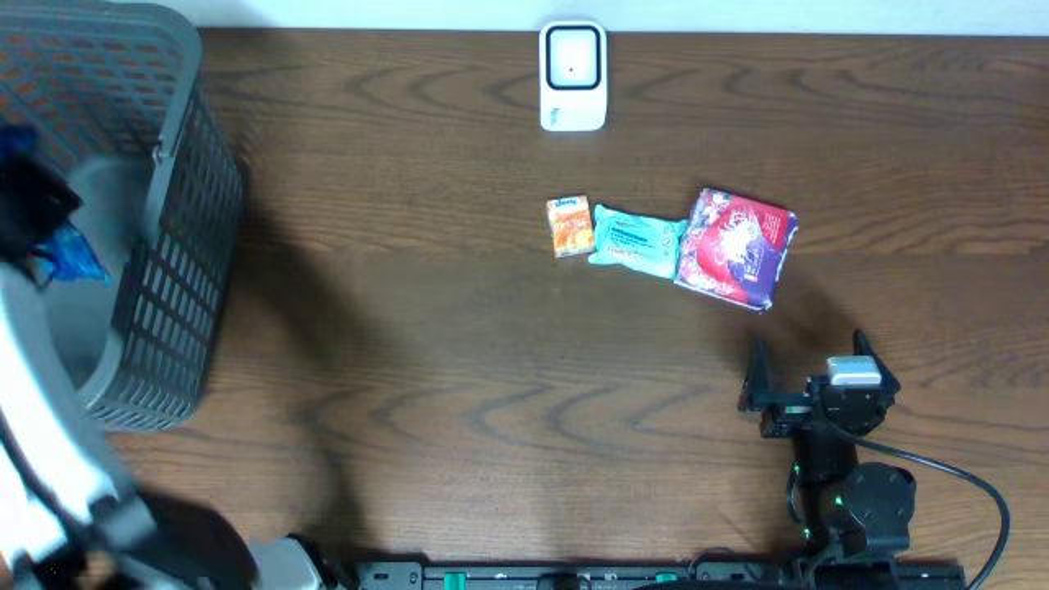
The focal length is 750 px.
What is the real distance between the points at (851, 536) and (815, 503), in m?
0.062
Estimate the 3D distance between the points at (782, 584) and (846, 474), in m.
0.161
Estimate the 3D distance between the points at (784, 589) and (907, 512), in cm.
16.3
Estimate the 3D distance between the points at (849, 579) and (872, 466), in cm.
10.9
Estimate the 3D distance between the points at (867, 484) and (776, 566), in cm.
16.3
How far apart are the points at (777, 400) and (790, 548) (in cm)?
14.6
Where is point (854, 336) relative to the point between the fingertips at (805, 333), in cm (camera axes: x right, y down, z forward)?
4.7, 0.3, -0.8
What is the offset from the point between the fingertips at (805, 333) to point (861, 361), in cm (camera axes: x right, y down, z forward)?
5.3, 2.8, -0.9
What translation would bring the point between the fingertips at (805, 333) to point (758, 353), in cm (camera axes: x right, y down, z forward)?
-5.6, 1.8, -2.3
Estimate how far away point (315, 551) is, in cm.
70.4
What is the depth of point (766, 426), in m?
0.729
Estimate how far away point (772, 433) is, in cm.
74.0
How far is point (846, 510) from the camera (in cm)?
60.1
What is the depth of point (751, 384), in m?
0.712
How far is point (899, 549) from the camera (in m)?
0.592
